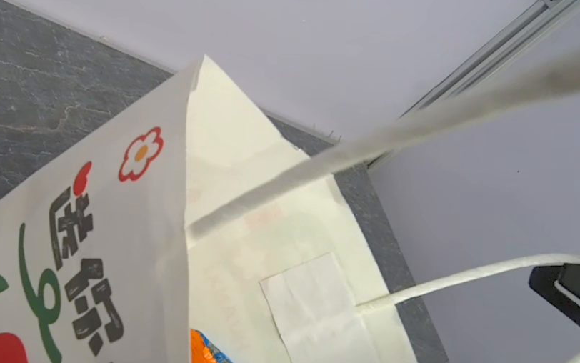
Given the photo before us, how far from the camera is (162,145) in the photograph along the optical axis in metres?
0.132

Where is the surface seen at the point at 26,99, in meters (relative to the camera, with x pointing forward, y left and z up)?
(0.474, 0.277, 0.083)

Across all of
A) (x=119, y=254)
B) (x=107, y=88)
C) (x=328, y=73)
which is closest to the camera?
(x=119, y=254)

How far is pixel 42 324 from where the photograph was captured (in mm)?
127

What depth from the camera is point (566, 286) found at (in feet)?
1.036

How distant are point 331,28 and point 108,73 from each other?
14.16 inches

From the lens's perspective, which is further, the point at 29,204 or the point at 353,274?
the point at 353,274

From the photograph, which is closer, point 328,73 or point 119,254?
point 119,254

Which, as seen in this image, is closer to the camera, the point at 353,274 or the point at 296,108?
the point at 353,274

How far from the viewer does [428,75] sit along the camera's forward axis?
3.169ft

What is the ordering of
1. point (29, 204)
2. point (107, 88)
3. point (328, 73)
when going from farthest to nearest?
point (328, 73)
point (107, 88)
point (29, 204)

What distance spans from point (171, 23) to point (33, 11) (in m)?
0.187

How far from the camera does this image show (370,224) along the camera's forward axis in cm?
88.3

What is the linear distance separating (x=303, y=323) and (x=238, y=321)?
35 millimetres

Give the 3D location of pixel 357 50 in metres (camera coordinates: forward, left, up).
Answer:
(0.858, -0.096, 0.191)

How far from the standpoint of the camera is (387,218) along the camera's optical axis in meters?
1.011

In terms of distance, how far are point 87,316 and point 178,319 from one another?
3.5cm

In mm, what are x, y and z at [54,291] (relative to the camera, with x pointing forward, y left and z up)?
(129, 69, -30)

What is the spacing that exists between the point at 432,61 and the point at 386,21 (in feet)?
0.492

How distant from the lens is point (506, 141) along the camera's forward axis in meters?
0.917

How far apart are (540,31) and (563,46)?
0.041 meters

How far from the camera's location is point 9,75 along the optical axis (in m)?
0.476

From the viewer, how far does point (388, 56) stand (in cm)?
89.5
